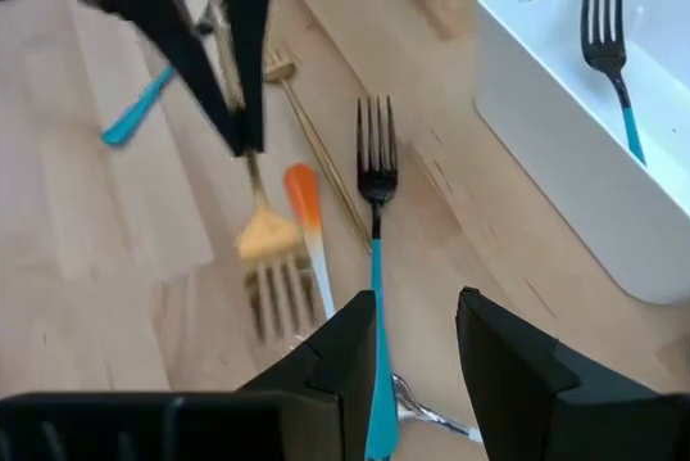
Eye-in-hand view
(1) how far left or right do the fingers have to go to be in line with the blue-handled fork near (375, 193)
Give it in centimeters. Tell me briefly.
Solution: Looks like 1.5 centimeters left.
(2) Going 10 centimeters along the direction the fingers point: short of the blue-handled fork near (375, 193) still?
Solution: yes
